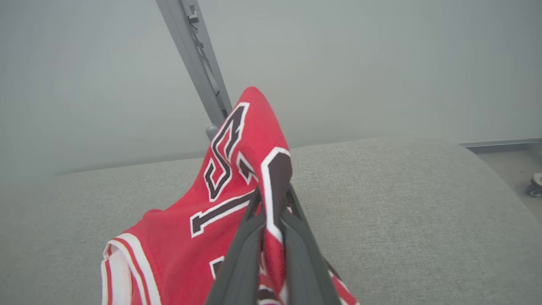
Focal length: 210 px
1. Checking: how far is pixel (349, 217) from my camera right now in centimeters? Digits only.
20.7
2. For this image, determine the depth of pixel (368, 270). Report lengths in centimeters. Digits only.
17.3
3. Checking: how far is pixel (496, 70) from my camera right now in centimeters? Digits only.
42.2
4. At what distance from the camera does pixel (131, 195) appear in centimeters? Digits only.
27.7
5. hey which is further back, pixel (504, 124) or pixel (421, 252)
pixel (504, 124)
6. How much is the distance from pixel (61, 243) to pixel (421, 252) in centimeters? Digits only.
38.1
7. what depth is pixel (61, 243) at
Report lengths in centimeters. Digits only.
23.6
